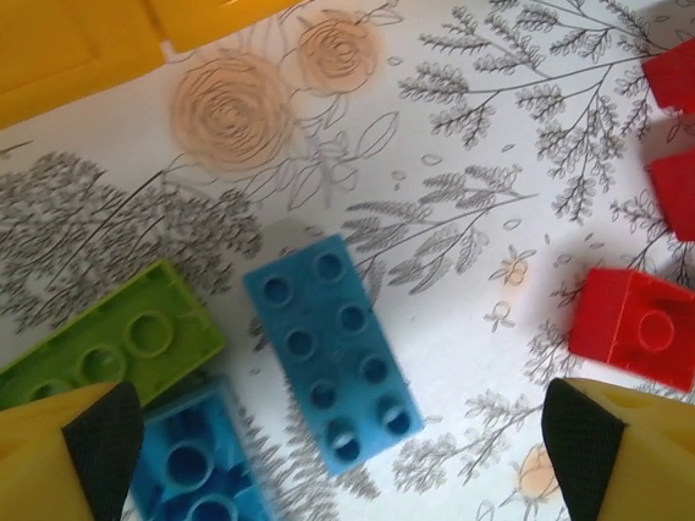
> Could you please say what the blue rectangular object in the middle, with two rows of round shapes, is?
A toy building brick.
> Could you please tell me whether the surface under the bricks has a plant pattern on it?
Yes, it does.
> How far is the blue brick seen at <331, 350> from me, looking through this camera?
136 mm.
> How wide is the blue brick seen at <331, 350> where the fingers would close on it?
31 mm.
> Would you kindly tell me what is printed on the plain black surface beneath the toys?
The surface is white, with printed flowers and leaves.
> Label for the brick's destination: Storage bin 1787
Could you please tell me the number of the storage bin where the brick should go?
1787
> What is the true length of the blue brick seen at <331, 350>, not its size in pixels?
63 mm.
